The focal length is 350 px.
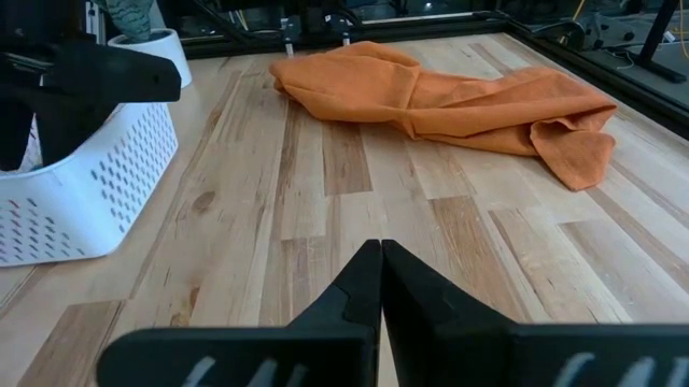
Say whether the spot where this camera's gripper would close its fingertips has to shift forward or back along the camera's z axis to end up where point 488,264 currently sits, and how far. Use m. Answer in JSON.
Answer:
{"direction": "forward", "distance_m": 0.137}

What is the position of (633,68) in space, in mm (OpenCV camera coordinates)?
(2808, -1251, 3426)

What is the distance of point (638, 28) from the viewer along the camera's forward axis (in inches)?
158.61

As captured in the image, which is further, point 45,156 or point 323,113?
point 323,113

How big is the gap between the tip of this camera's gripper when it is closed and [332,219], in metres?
0.180

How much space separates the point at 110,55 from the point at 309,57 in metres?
0.315

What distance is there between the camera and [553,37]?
1.979 feet

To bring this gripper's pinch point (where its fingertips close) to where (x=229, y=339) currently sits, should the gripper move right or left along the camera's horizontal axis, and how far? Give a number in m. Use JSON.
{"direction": "left", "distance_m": 0.023}

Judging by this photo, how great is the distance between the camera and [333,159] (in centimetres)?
35.1

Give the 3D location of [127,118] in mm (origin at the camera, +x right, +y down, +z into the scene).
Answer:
(-185, -63, 290)

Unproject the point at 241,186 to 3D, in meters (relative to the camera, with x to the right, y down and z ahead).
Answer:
(-0.101, -0.007, 0.327)

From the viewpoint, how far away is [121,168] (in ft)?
0.934

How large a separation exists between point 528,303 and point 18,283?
35.9 cm

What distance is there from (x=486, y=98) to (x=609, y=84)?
0.201m

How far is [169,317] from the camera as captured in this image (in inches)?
8.94

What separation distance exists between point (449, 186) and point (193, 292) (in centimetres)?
22.3

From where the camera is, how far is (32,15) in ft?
0.670

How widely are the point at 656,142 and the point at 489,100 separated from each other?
0.544 feet

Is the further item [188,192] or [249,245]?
[188,192]

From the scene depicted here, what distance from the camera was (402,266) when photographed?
0.085m

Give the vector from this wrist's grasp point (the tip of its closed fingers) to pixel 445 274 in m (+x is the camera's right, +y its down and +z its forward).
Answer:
(0.055, 0.037, 0.132)

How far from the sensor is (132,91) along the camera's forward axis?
0.212 m

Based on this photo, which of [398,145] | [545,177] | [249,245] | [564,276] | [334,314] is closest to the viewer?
[334,314]

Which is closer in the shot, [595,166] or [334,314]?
[334,314]

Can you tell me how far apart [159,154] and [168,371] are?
356 mm

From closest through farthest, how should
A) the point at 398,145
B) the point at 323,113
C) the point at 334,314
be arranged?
1. the point at 334,314
2. the point at 398,145
3. the point at 323,113

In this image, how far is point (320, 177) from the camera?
331 mm
